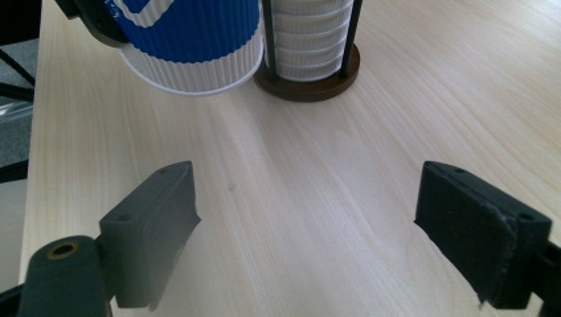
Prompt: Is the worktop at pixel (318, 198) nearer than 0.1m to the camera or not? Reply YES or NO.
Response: NO

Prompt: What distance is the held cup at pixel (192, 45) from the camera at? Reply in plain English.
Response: It's about 0.12m away.

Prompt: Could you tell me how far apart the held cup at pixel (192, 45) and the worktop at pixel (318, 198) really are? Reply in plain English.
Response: Roughly 0.14m in a straight line.

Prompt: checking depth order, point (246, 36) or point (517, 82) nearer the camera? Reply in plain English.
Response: Going with point (246, 36).

